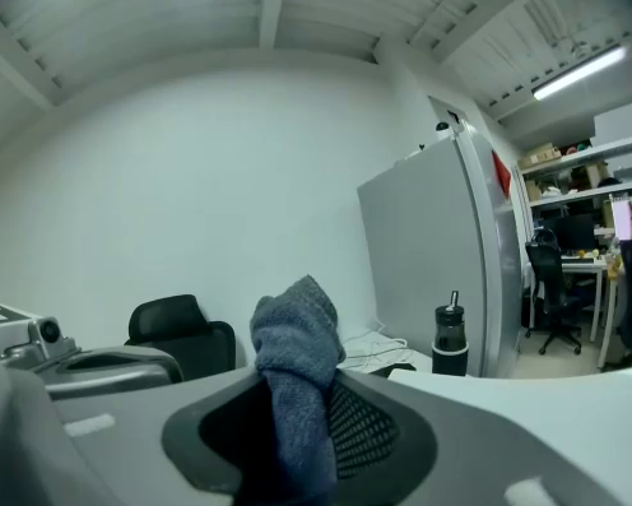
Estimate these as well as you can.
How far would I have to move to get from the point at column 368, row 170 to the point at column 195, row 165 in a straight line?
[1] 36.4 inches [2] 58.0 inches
[1] 36.4 inches
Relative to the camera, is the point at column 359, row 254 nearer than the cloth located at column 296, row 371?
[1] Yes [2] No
[2] No
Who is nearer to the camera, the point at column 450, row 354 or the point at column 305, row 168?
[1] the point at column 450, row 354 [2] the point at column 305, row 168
[1] the point at column 450, row 354
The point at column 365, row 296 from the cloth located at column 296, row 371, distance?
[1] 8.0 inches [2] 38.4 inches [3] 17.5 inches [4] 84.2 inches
[2] 38.4 inches
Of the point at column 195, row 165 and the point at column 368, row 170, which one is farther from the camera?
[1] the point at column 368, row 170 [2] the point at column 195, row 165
[1] the point at column 368, row 170
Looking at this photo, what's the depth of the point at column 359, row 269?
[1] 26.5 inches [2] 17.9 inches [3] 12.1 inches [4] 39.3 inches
[4] 39.3 inches
